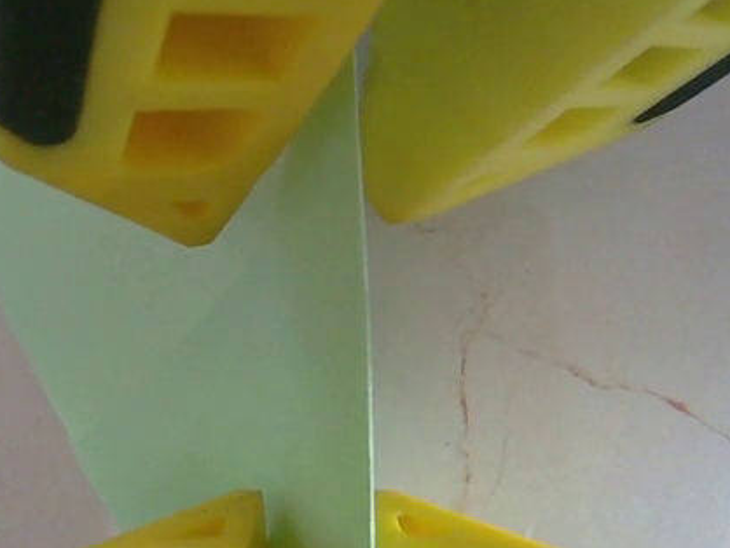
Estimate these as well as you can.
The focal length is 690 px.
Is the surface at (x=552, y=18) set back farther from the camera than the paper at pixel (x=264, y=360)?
no
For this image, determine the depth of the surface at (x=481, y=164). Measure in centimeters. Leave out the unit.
8.1
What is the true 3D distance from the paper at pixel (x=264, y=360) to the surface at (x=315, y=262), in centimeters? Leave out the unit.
2.0
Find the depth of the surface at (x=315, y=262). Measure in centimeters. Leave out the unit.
12.3
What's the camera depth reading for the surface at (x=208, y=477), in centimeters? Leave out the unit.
11.5
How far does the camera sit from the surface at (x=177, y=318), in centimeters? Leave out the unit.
12.0
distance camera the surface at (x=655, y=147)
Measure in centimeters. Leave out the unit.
12.7
